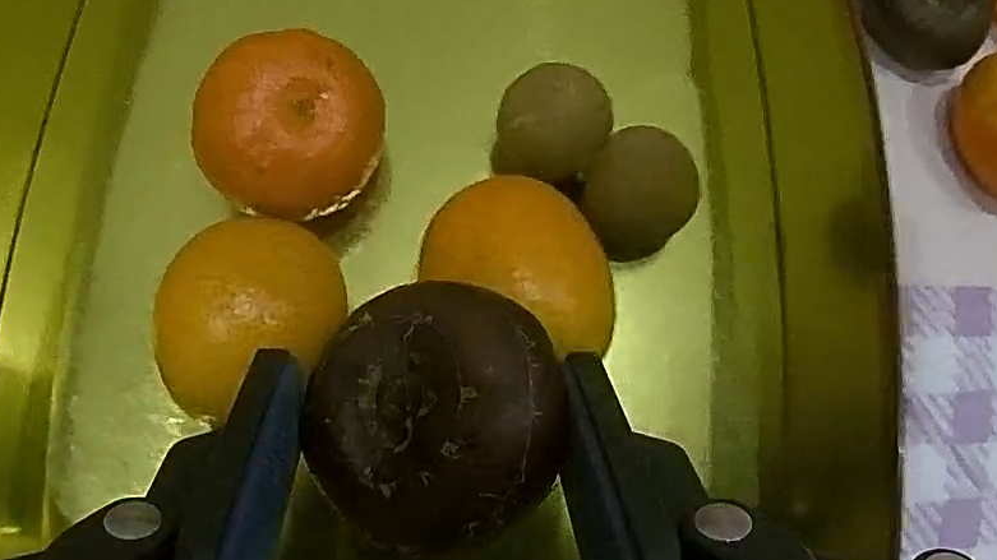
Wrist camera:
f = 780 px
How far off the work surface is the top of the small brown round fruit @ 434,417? It reaches 2.1 inches.
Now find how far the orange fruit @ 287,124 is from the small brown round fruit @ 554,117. Somewhere around 2.1 inches.
